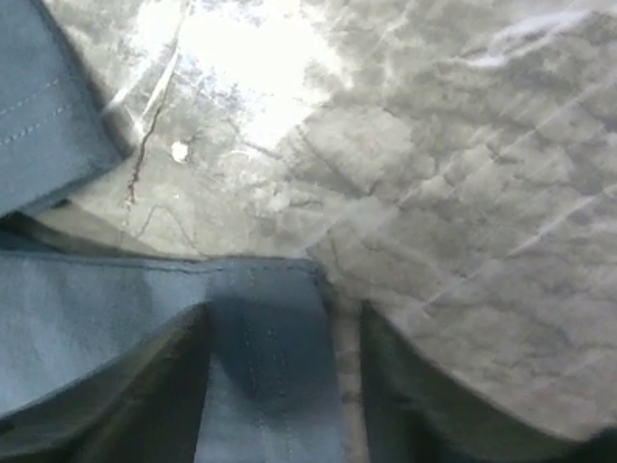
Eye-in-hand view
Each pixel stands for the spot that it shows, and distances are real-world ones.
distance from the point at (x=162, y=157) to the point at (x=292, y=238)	4cm
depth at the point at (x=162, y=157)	14cm
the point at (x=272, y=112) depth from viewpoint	13cm
